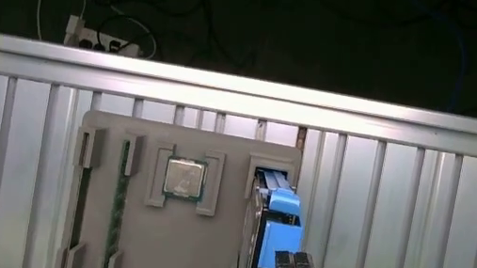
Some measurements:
For my lab report, what is the width of the processor chip in cm?
3.4 centimeters
